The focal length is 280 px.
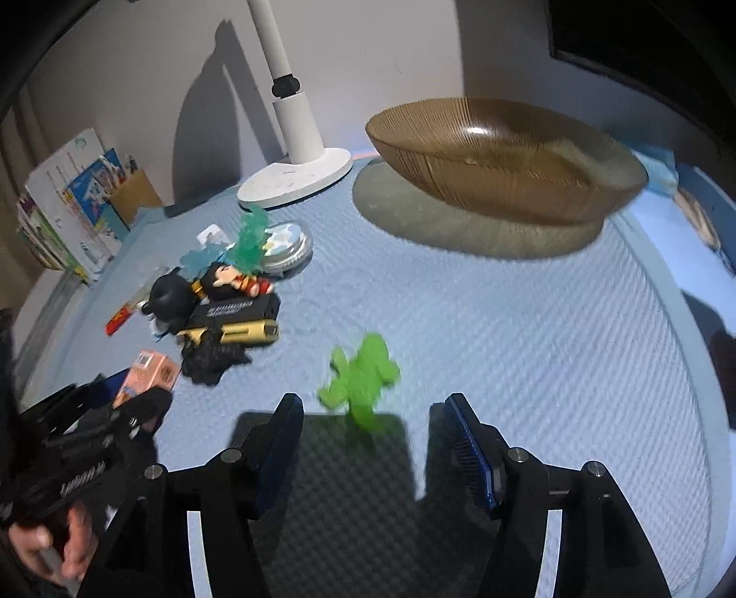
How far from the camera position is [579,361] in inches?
5.02

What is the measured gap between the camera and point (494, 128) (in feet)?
0.908

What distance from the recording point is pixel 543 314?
0.150 metres

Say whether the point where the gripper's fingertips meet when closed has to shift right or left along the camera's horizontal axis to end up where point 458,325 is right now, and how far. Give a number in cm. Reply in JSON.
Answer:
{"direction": "right", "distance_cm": 4.9}

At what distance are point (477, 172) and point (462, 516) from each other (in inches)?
6.80

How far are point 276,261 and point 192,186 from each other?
431mm

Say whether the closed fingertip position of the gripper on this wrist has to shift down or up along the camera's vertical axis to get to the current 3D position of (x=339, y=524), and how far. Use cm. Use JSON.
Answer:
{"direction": "down", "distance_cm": 5.4}

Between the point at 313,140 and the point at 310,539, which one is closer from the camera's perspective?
the point at 310,539

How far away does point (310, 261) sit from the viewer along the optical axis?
0.218m

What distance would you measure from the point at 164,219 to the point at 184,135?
16.1cm

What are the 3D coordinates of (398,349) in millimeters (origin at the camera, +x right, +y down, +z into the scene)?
(15, 14, 157)

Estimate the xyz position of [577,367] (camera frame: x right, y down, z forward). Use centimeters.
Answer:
(11.5, 2.4, 12.6)

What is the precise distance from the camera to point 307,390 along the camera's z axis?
0.497 ft

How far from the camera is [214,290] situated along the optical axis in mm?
191

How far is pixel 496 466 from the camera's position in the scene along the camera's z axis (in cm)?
6.6

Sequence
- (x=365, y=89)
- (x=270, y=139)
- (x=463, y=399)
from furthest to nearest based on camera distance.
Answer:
(x=270, y=139) → (x=365, y=89) → (x=463, y=399)

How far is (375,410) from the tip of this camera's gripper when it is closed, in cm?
1.1

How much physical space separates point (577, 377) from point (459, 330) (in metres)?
0.075

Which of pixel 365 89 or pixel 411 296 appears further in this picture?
pixel 365 89

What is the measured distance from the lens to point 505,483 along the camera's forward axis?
6.1 centimetres

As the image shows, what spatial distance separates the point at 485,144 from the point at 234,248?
1.024ft

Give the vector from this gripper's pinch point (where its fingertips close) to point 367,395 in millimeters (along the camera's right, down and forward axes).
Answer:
(-3, 0, 12)

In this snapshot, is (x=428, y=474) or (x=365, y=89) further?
(x=365, y=89)

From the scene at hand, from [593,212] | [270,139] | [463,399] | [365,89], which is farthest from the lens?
[270,139]

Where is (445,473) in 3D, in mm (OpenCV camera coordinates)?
(34, 67, 112)

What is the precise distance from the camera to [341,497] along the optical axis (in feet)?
0.374

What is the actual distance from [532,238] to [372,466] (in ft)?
0.649
